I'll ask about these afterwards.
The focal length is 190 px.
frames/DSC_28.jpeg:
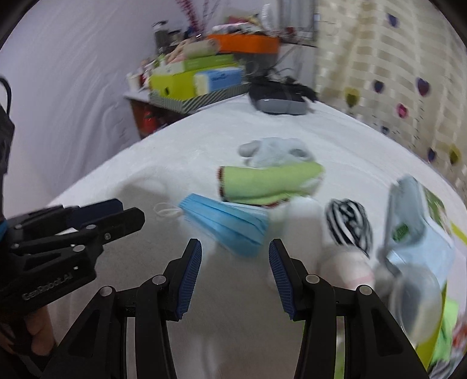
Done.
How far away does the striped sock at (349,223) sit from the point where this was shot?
16.1 cm
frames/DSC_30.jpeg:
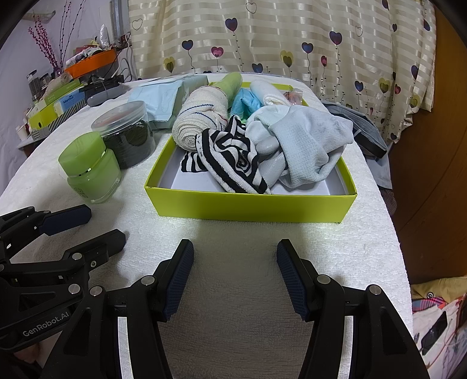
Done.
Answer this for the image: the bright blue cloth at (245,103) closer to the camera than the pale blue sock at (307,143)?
no
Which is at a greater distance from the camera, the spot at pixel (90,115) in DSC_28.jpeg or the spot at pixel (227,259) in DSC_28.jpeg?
the spot at pixel (90,115) in DSC_28.jpeg
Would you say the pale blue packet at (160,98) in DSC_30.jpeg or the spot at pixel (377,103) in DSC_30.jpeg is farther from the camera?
the spot at pixel (377,103) in DSC_30.jpeg
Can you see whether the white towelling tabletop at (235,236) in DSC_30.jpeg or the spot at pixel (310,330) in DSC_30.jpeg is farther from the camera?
the white towelling tabletop at (235,236) in DSC_30.jpeg
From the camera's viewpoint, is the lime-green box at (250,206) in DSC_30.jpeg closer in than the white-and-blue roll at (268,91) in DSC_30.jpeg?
yes
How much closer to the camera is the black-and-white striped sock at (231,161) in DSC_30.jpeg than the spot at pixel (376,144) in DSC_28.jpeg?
21.1 cm
